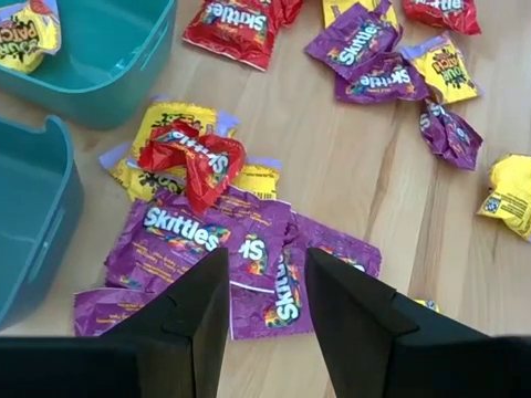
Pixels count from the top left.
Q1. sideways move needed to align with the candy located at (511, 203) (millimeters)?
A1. 220 to the right

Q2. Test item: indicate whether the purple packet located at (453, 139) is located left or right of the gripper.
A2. right

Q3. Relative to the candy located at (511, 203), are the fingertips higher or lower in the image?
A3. lower

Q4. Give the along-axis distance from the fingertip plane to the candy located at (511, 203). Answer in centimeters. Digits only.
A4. 18.9

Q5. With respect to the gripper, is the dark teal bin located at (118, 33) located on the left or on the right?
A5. left

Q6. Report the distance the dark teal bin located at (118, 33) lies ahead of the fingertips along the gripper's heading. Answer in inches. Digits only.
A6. 10.0

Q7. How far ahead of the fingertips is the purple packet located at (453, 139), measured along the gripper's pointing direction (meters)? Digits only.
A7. 0.227

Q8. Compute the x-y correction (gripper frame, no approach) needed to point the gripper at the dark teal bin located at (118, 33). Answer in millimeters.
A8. 120 to the left and 89 up

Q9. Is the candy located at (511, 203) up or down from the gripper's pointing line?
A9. down

